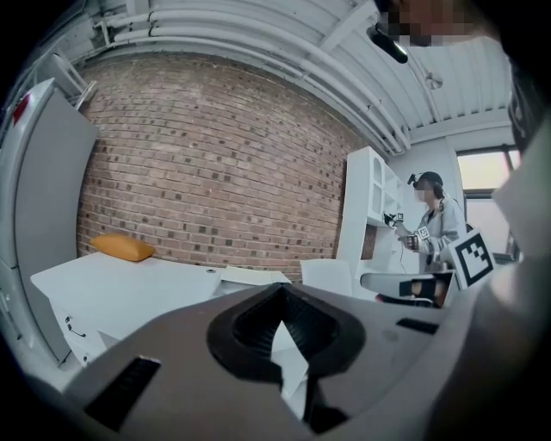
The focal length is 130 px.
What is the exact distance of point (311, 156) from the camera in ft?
3.46

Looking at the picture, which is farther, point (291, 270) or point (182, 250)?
point (291, 270)

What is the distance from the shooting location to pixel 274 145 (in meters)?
0.92

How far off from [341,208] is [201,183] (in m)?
1.23

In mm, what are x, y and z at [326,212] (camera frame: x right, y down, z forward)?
(452, -67, 1139)

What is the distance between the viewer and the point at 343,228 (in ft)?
3.61

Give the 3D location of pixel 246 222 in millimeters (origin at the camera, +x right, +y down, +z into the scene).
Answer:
(-205, 20, 855)

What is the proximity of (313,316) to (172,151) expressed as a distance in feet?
3.36

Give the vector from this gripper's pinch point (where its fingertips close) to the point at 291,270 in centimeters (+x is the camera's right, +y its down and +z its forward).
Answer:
(10.8, 35.6, 89.6)

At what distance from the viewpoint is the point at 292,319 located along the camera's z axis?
0.09 m

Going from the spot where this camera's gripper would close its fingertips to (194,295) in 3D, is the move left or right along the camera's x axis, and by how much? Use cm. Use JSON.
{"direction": "left", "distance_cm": 34.8}

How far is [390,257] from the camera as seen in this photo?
1.20 metres

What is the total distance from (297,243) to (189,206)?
2.669 feet

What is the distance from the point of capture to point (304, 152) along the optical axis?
1.03 meters

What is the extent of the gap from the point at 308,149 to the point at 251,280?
3.590 ft

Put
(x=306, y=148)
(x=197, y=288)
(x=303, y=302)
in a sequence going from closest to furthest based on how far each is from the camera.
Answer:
(x=303, y=302), (x=197, y=288), (x=306, y=148)

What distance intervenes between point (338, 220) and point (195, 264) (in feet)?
4.14

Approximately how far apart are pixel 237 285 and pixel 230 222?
0.41 m

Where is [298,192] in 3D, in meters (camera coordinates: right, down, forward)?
(0.168, -0.216, 1.011)

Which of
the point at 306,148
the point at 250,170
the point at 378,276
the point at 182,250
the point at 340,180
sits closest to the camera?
the point at 378,276

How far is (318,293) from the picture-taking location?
0.305 feet

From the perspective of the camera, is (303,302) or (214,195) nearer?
(303,302)

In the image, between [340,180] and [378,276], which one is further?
[340,180]

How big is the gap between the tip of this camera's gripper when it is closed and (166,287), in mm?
607

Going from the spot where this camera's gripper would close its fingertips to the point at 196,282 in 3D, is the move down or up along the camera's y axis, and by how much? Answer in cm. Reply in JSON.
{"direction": "down", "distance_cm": 25.1}

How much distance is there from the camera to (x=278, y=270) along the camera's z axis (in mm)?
961

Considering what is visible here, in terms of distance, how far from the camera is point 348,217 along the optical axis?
1.08m
